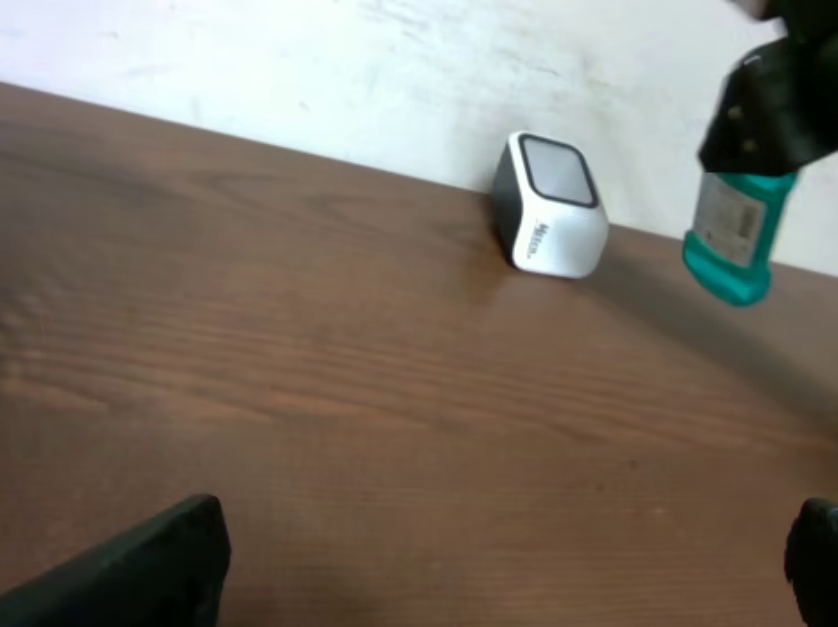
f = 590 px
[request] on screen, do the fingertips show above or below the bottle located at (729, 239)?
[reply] The fingertips appear below the bottle located at (729, 239) in the frame.
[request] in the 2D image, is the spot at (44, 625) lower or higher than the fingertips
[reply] The spot at (44, 625) is lower in the 2D image.
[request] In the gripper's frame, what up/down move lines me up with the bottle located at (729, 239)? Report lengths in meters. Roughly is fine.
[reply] Shift 0.04 meters down.
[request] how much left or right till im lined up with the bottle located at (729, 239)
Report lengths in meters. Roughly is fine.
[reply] Looks like 0.14 meters to the right.
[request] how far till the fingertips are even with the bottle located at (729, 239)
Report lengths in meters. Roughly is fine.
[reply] Roughly 0.28 meters.
